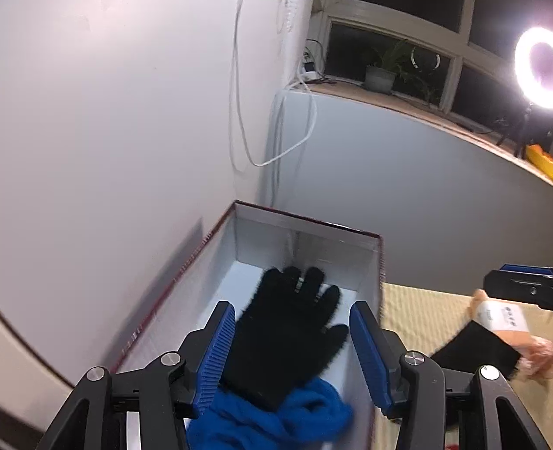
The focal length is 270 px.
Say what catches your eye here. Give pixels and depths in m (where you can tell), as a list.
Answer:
- black glove [289,332]: 0.269 m
- blue scarf [263,441]: 0.163 m
- long open box [374,288]

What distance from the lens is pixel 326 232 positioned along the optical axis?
31.4cm

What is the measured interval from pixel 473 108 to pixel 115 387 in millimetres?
1567

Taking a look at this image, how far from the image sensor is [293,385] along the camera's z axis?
20.8 centimetres

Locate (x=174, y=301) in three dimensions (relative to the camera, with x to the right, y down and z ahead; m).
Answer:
(-0.094, 0.068, 0.226)

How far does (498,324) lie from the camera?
0.25 m

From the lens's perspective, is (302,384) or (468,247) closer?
(302,384)

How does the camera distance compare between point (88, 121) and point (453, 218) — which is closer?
point (88, 121)

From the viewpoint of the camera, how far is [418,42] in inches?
36.07

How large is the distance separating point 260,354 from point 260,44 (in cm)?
41.9

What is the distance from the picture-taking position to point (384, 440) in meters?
0.19

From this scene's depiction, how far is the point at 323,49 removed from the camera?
3.456 ft

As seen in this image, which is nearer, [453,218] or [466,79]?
[453,218]

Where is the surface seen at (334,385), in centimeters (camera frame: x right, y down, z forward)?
(5.8, 16.5, 23.6)

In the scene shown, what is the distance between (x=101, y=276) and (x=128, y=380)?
11.7 centimetres

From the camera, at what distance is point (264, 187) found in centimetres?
66.3

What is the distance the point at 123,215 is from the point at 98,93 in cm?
8.8

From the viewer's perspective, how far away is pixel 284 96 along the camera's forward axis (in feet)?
1.86
